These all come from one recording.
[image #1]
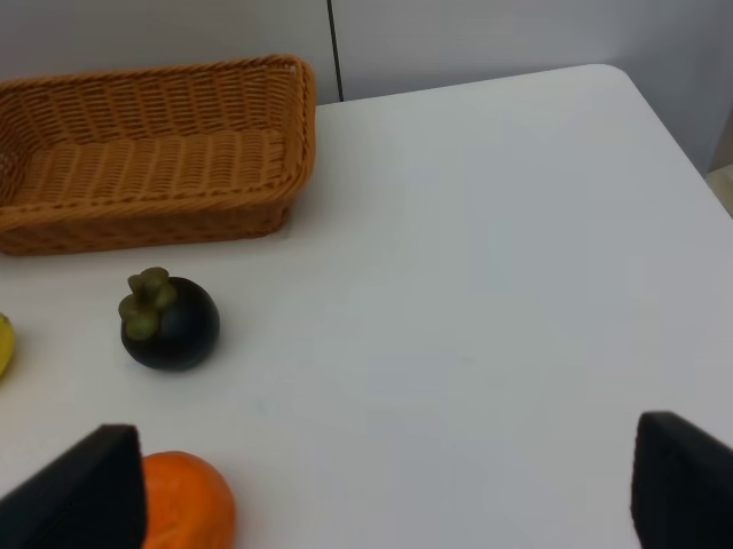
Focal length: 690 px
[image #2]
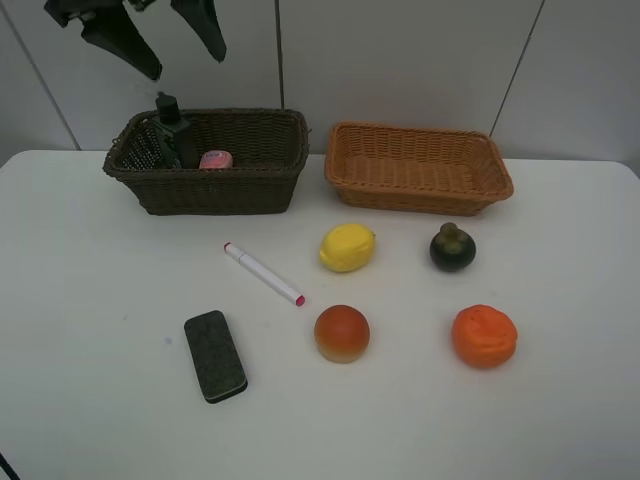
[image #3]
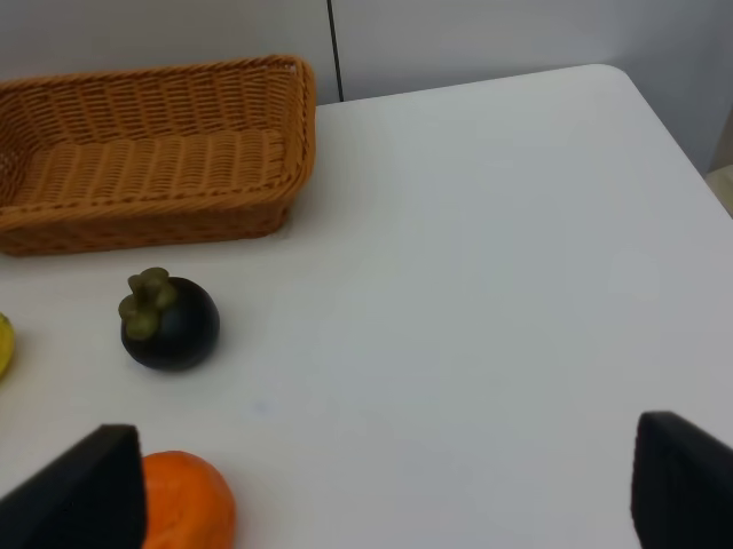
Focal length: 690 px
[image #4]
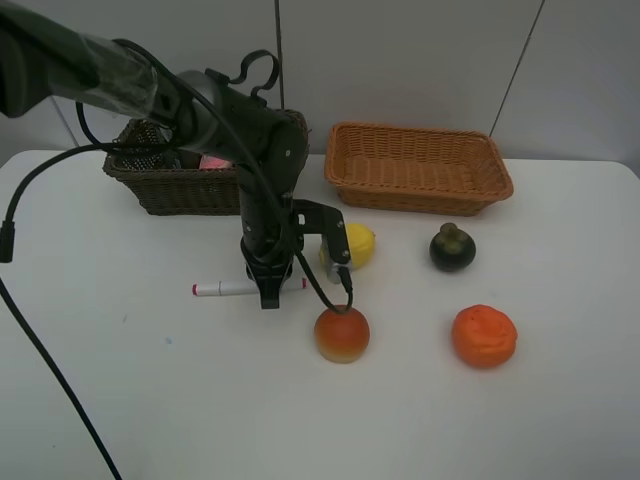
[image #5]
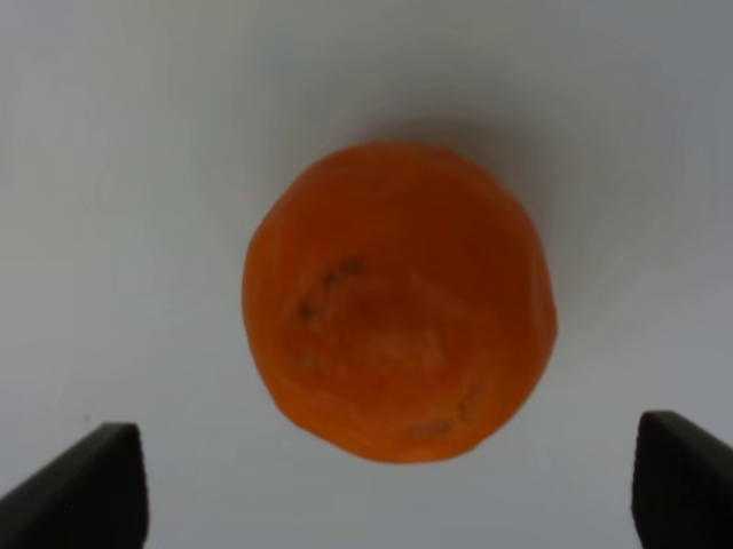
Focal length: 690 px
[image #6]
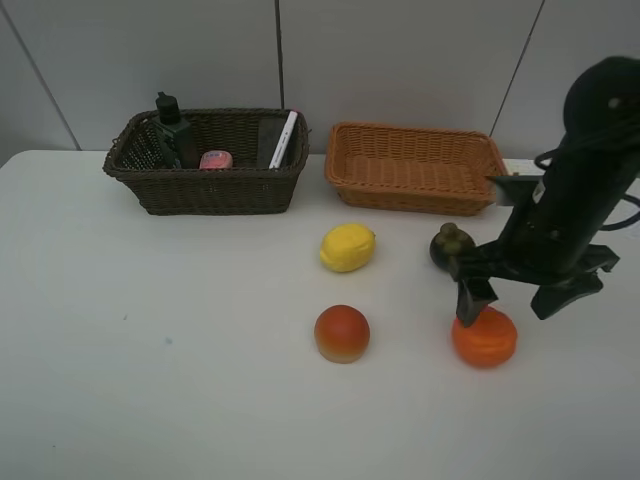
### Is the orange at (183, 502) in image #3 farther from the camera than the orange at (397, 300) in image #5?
Yes

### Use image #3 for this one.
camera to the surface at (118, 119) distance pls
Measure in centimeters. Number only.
65.1

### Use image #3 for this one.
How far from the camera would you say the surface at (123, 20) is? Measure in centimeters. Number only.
65.9

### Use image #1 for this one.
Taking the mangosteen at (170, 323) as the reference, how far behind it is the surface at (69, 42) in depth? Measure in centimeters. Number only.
23.0

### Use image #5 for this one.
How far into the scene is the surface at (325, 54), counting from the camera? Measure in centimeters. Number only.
17.8

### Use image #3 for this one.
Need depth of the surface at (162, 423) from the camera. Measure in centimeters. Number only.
45.0

